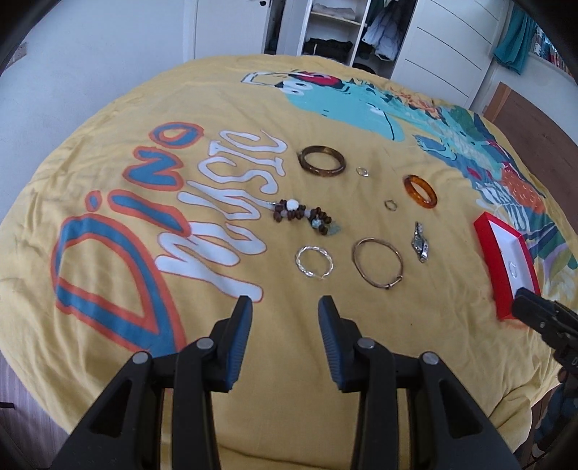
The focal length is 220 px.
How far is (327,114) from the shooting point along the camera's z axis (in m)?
0.432

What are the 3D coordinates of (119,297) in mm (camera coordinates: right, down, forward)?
(-154, 49, 159)

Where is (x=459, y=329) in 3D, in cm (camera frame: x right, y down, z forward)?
(22.1, 10.8, 20.4)

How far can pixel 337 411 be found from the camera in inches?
5.66

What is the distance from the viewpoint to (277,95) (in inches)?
18.10

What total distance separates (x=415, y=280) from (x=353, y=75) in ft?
3.184

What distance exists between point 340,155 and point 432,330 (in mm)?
294

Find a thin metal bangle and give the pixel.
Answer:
[378, 261]

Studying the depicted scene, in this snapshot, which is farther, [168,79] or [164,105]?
[168,79]

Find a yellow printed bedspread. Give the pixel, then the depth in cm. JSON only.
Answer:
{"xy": [108, 343], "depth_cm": 13.3}

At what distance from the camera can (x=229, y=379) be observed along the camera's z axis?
65 millimetres

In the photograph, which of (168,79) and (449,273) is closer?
(449,273)

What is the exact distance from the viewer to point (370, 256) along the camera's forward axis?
244 millimetres

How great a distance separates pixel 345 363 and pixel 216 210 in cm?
20.4

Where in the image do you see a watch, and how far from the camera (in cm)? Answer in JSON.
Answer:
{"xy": [419, 241], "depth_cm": 27.4}

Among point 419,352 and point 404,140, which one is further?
point 404,140

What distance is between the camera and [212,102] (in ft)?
1.282

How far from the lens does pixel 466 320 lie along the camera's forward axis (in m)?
0.212

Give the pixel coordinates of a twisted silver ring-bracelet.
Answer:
[314,261]

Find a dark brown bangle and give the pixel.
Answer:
[321, 161]

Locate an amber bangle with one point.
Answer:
(421, 191)

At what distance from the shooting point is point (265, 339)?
169 mm

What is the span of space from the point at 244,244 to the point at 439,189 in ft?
1.286
